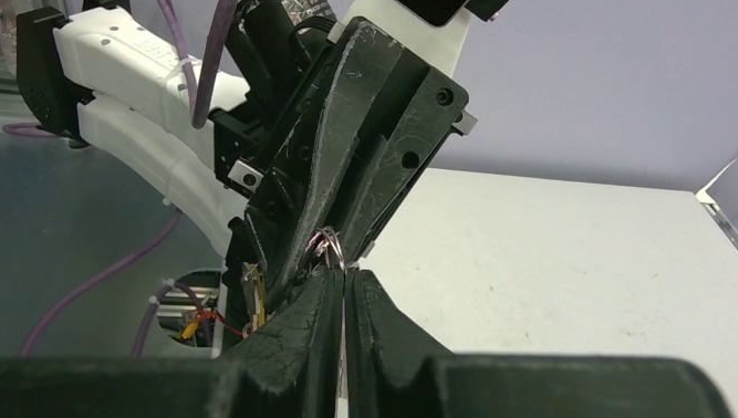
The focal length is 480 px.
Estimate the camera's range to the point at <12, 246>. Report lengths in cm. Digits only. 50.9
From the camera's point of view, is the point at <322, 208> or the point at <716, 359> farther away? point at <716, 359>
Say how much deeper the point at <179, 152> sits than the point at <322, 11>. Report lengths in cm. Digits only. 14.3
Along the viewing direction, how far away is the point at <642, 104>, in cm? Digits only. 74.2
